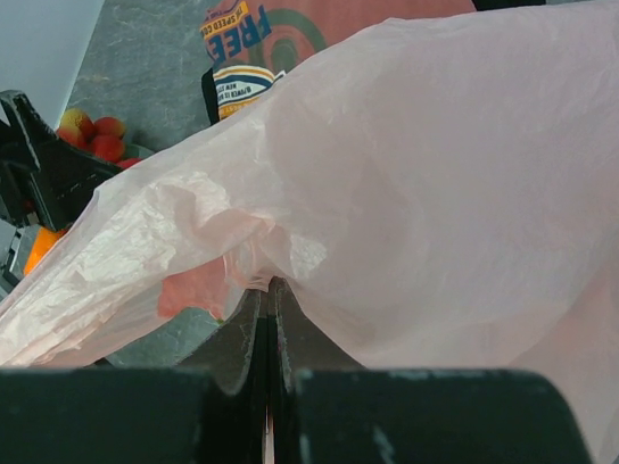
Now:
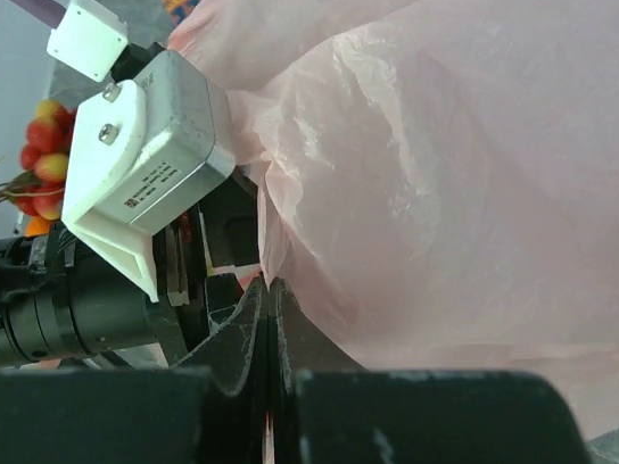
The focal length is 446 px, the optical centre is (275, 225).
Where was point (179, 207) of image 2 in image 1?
moved
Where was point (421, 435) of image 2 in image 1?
on the gripper
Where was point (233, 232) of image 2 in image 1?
moved
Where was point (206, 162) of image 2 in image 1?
moved
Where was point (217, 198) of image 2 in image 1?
moved
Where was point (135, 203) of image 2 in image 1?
moved
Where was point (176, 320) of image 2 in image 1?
moved
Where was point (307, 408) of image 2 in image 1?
on the gripper
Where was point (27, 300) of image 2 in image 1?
moved
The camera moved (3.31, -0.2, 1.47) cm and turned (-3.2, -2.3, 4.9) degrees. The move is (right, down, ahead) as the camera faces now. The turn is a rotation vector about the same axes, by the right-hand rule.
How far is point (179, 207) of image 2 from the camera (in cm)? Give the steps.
Match in image 1: it moved, so can't triangulate
Depth ≈ 15.0 cm
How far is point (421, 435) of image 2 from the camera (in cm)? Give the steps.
Match in image 1: it moves with the camera, so can't triangulate
Depth ≈ 3.1 cm
